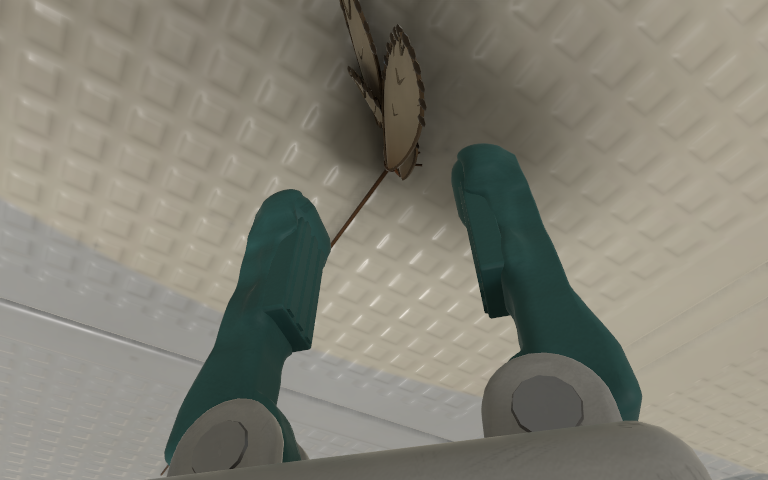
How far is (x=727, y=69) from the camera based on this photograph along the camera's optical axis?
14.9 cm

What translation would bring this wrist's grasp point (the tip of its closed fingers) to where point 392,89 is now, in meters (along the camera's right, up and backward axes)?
(0.002, 0.033, -0.006)

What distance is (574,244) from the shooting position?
0.657 feet

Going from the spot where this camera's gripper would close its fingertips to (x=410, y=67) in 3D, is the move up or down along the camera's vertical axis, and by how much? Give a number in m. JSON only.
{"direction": "up", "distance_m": 0.034}

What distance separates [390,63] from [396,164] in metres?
0.033

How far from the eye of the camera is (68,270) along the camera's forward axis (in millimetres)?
211

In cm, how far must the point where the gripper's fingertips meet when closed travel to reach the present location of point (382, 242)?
7.8

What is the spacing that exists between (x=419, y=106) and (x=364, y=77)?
32mm

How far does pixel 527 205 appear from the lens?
0.096m

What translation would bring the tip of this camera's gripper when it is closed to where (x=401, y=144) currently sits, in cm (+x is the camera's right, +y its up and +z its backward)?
(0.5, 2.0, -1.6)

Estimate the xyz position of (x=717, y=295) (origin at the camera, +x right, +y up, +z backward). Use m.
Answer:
(0.167, -0.028, -0.226)

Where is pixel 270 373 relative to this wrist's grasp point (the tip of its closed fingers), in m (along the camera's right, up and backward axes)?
(-0.024, -0.037, 0.032)

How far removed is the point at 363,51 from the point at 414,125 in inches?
1.08

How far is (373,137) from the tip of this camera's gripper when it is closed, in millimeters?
52

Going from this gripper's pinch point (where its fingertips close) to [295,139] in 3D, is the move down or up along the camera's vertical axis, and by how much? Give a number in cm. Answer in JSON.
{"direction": "up", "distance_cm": 2.8}

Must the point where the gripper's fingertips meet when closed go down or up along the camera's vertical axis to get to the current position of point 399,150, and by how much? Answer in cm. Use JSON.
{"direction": "up", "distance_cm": 1.8}

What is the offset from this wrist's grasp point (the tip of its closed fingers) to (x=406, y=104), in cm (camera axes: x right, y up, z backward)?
(0.5, 2.8, -0.3)

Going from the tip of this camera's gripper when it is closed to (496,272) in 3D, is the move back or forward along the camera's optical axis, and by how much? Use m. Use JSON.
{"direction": "back", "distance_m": 0.037}

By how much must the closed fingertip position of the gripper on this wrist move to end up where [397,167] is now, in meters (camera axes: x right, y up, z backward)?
(0.004, 0.014, -0.025)

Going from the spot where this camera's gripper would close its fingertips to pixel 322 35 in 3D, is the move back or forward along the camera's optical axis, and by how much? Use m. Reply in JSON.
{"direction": "forward", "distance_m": 0.020}
